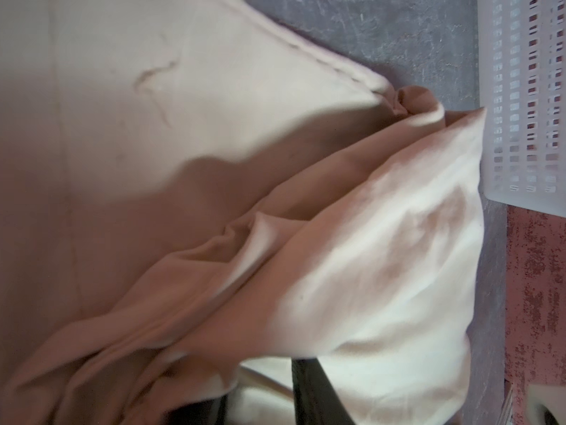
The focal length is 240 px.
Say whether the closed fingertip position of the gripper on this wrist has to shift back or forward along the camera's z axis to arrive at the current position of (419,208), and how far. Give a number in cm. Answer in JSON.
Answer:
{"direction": "forward", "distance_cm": 2.1}

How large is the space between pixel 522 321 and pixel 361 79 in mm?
644

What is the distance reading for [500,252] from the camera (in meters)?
0.433

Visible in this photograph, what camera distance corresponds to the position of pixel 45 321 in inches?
2.39

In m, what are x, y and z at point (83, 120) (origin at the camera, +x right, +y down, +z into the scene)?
(-0.056, -0.024, 0.062)

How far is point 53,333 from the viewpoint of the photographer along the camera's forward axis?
6.2cm

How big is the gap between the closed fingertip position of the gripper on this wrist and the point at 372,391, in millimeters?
82

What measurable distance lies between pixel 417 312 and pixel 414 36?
195mm

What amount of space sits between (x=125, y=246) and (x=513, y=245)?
0.679 metres

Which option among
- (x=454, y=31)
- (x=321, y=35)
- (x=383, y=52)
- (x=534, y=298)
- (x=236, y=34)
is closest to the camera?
(x=236, y=34)

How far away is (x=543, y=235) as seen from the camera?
0.491 metres

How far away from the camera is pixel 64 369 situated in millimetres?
62

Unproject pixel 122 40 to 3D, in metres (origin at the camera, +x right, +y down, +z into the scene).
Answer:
(-0.047, -0.047, 0.065)

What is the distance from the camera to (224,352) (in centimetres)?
6.8

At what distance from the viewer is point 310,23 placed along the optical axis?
11.6 cm

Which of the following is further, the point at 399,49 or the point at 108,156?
the point at 399,49

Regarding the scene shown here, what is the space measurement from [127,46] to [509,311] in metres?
0.736

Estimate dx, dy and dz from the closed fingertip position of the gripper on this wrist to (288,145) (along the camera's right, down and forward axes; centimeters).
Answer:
(1.2, -7.8, 1.1)

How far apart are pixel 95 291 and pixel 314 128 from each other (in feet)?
0.341

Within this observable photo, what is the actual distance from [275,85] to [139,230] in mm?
73

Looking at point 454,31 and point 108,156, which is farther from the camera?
point 454,31

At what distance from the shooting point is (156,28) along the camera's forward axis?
0.070 meters

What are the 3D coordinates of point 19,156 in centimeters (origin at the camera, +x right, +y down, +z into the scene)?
(-6.7, -1.3, 5.4)

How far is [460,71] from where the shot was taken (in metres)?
0.271

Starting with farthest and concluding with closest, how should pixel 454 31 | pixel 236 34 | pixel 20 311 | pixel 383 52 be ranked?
pixel 454 31, pixel 383 52, pixel 236 34, pixel 20 311

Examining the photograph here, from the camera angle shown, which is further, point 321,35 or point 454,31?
point 454,31

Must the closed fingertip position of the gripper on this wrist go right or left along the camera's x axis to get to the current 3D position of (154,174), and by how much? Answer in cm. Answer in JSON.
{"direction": "left", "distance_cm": 3.2}
